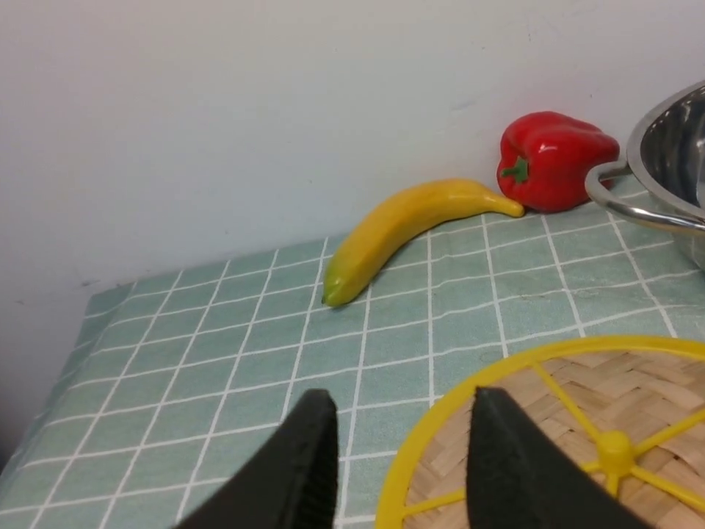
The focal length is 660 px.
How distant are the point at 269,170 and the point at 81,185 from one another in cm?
16.0

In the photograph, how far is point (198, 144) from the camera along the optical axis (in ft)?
1.833

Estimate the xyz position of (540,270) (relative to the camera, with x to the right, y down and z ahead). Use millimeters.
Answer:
(131, 4, 456)

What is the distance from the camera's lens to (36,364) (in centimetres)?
68.9

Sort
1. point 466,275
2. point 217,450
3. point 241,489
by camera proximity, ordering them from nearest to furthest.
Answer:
1. point 241,489
2. point 217,450
3. point 466,275

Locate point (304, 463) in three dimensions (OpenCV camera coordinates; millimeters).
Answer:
(-6, 26, 88)

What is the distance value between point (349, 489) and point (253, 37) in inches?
13.45

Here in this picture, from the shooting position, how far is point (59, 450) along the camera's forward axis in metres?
0.435

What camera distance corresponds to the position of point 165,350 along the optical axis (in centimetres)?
50.6

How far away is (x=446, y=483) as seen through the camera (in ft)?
1.026

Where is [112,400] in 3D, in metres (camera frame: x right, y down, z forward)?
(-0.165, 0.094, 0.468)

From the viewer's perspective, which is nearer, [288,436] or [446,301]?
[288,436]

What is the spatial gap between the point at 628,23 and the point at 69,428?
0.497m

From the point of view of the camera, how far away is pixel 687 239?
1.171 ft

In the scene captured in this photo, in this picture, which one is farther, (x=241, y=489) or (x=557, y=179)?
(x=557, y=179)

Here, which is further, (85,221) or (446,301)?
(85,221)

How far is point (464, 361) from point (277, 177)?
0.259m

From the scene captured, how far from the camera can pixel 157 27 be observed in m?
0.507

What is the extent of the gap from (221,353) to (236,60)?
22.4 cm

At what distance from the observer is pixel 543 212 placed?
523mm

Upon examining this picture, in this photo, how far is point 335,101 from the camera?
0.539 metres

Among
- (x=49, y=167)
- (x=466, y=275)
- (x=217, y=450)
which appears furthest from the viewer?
(x=49, y=167)

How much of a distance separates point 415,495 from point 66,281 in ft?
1.460
